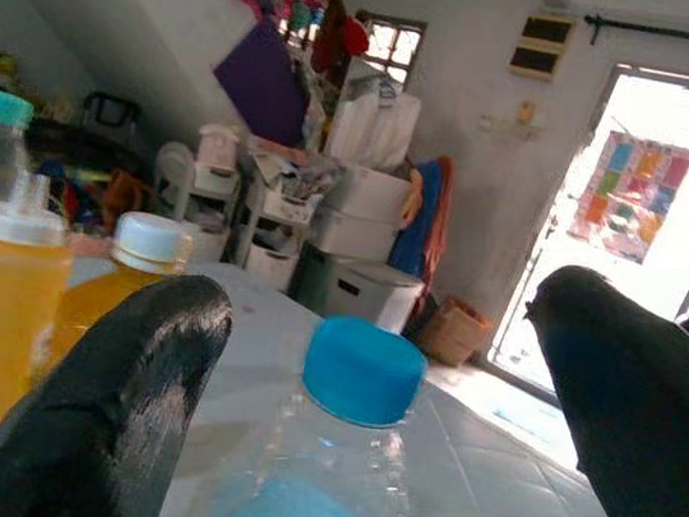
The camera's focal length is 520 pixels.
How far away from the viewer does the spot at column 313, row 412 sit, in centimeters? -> 12.6 cm.
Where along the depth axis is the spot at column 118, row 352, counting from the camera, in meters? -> Somewhere near 0.065 m.
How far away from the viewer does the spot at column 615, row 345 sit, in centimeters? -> It's 7.6 cm away.
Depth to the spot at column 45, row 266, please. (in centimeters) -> Its depth is about 26.5 cm.
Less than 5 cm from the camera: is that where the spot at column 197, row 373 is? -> no
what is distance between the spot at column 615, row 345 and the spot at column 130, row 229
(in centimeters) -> Just about 19.7 cm.
